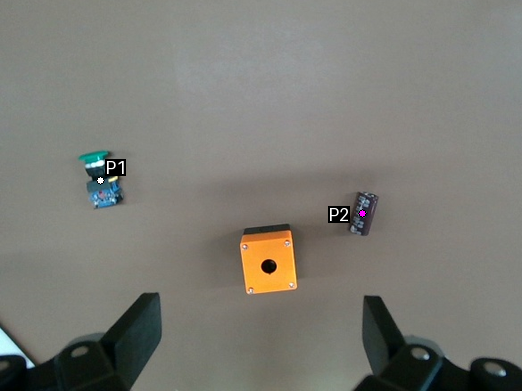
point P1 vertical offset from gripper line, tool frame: Up 20 mm
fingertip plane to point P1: 329 mm
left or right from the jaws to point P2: Right
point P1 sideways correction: Left 252 mm
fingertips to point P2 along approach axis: 346 mm
